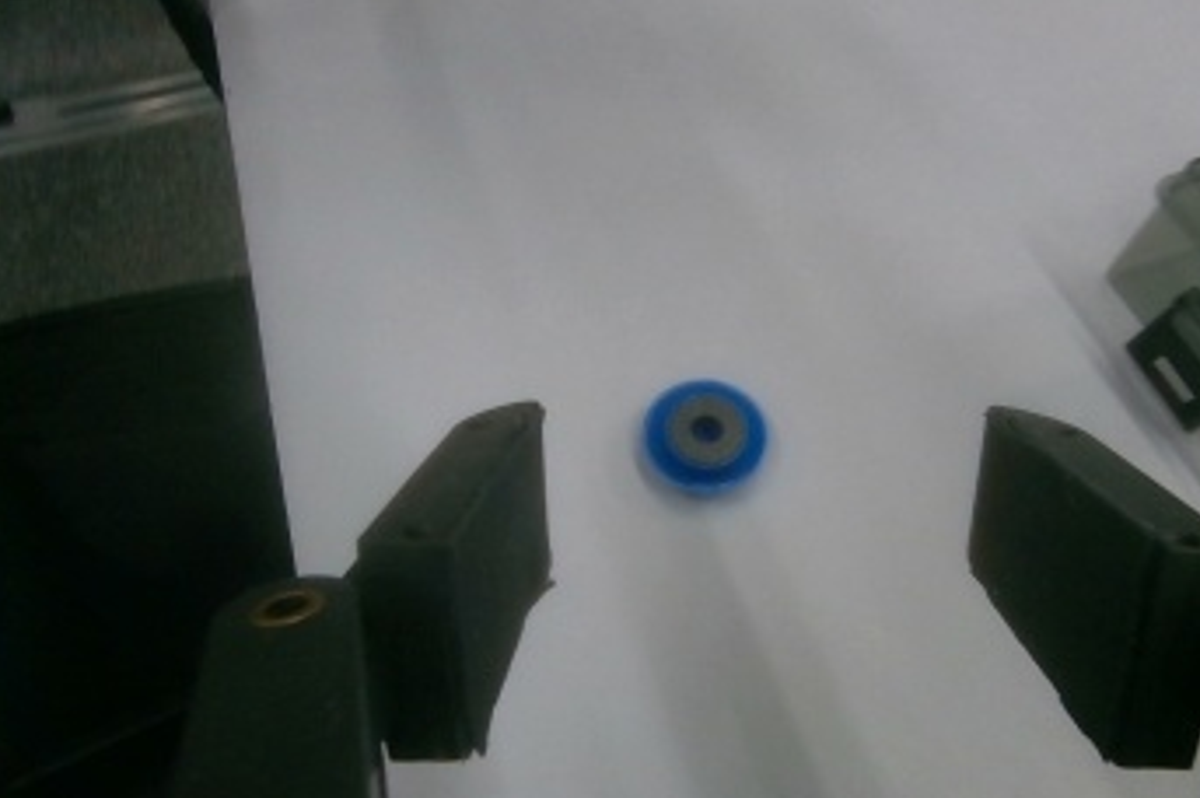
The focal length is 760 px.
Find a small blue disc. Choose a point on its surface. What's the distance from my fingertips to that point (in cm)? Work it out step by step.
Where the fingertips would meet: pixel (751, 447), depth ≈ 11.2 cm
Small blue disc: pixel (704, 425), depth ≈ 18.0 cm
Ahead = object depth - fingertip depth = 18.0 - 11.2 = 6.8 cm
Right of the fingertips ≈ -0.6 cm
Down from the fingertips ≈ -0.1 cm
Straight-line distance = √(ahead² + right² + down²) = √(6.8² + (-0.6)² + (-0.1)²) = 6.8 cm
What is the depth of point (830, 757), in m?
0.15
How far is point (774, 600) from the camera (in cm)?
16.4
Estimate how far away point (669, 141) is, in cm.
22.8
